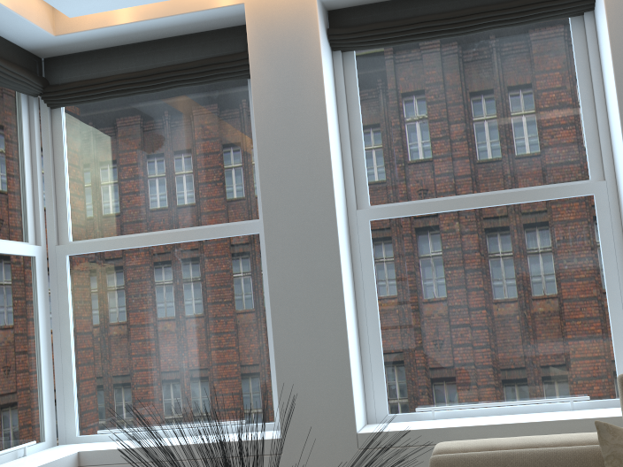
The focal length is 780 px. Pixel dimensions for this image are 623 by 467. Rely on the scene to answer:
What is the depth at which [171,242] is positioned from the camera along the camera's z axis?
181 inches

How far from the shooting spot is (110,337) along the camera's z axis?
4.65 m

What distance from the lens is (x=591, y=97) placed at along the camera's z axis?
4.17 metres

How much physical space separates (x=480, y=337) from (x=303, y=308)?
97 centimetres

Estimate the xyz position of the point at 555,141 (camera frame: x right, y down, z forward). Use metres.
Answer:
(1.32, -0.50, 4.20)

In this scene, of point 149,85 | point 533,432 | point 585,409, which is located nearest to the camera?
point 533,432

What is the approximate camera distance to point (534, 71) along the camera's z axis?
4.26m

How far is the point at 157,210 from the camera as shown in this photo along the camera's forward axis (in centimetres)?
469

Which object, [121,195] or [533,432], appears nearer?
[533,432]

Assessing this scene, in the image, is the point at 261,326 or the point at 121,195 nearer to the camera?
the point at 261,326

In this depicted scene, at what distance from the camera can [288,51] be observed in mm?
4196

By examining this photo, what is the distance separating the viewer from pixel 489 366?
4146mm

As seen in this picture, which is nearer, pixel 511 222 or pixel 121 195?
pixel 511 222

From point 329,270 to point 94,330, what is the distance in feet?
5.13

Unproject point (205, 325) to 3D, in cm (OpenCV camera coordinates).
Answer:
(-61, 53, 453)

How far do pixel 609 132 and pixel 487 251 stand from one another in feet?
2.95

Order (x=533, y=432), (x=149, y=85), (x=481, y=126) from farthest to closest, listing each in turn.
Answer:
(x=149, y=85), (x=481, y=126), (x=533, y=432)

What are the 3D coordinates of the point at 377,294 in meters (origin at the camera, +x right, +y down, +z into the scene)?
(0.36, 0.33, 4.32)

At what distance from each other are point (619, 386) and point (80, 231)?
3.21 metres

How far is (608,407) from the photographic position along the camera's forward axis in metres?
3.98

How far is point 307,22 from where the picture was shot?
13.7 ft

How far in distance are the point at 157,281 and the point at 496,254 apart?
194 centimetres

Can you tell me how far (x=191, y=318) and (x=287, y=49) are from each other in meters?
1.62
